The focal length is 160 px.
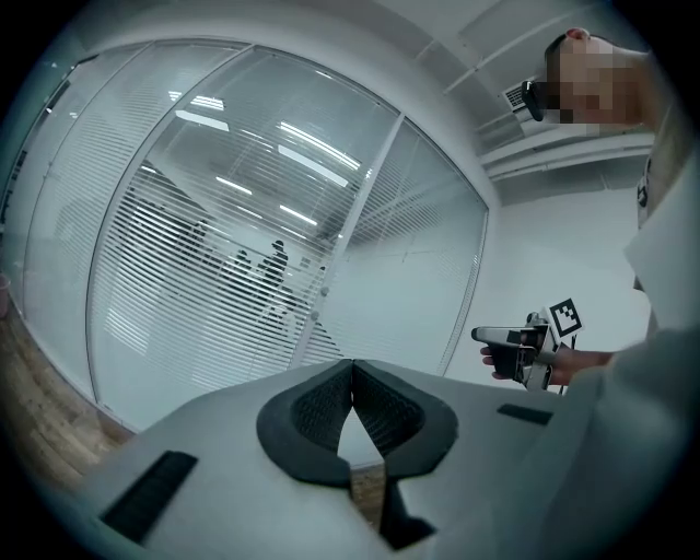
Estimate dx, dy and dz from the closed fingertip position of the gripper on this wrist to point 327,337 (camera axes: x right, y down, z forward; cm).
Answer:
(-11.6, 21.2, 60.3)

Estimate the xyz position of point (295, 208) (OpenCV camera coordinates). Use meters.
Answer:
(-0.229, -0.288, 0.628)

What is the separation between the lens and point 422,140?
87.5 cm

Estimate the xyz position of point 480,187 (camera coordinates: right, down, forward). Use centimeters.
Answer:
(115.8, -81.8, 114.4)

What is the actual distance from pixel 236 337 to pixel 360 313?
1.792ft

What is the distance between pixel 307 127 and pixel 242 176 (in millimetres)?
392

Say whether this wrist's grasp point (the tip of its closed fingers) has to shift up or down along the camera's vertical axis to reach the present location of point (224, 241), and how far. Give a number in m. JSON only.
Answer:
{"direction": "up", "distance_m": 0.195}

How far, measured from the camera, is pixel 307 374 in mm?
80

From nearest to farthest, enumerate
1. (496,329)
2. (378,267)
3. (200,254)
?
1. (496,329)
2. (200,254)
3. (378,267)

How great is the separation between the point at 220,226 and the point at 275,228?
8.46 inches

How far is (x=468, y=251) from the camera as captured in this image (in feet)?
3.562

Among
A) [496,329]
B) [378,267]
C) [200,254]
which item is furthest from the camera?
[378,267]

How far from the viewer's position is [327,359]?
2.342 feet

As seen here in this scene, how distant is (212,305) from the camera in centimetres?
52.0

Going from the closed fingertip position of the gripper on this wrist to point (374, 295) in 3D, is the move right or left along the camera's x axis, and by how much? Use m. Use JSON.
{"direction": "right", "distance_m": 0.104}

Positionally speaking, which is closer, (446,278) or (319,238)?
(319,238)

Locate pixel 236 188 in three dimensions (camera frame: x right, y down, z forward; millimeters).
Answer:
(-451, -354, 524)

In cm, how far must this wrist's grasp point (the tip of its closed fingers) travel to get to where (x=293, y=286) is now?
59.1

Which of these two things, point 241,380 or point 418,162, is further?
point 418,162

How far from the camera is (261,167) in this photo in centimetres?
55.3

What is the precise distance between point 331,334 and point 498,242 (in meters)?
1.559

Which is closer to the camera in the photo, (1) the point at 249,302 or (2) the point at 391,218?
(1) the point at 249,302

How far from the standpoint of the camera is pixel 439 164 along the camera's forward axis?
93.8 centimetres

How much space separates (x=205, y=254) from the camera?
1.635ft

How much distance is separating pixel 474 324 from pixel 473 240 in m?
0.650

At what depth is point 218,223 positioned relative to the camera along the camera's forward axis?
510 millimetres

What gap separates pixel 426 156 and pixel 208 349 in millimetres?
1572
